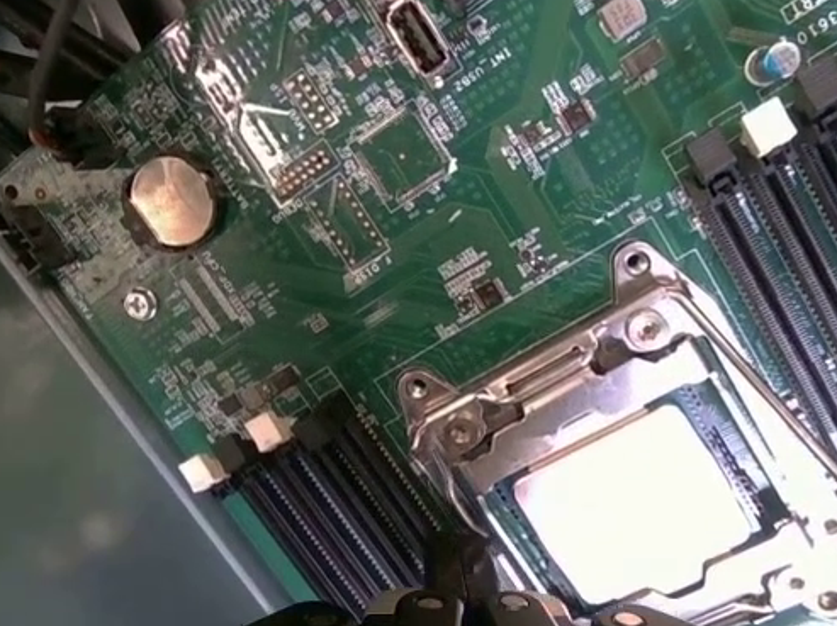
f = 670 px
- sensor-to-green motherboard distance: 15.0 cm
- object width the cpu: 4.2 cm
